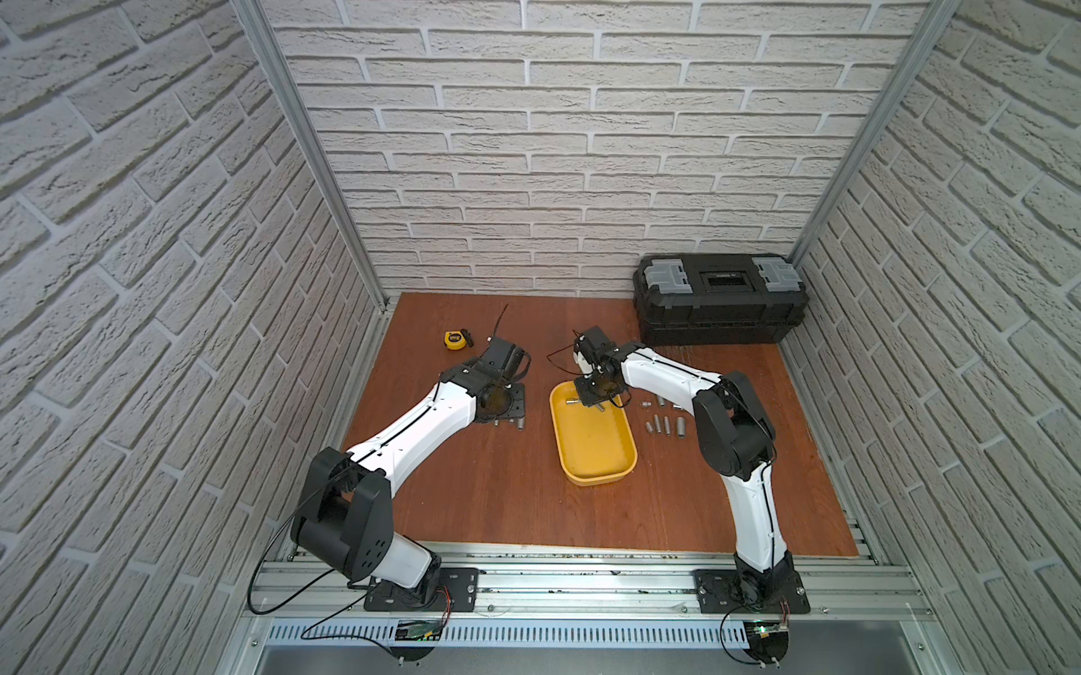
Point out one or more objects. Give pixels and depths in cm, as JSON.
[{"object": "black plastic toolbox", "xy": [679, 298], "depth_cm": 100.7}]
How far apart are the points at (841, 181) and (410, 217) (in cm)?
104.1
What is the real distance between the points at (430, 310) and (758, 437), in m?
0.95
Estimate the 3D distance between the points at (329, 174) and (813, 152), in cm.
110.4
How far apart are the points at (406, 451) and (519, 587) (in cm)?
46.0
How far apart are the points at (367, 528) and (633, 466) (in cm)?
55.7
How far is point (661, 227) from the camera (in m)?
1.08
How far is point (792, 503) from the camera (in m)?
0.87
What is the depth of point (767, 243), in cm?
112.0
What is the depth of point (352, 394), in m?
1.08
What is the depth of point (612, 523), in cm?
84.0
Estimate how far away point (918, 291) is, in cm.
75.6
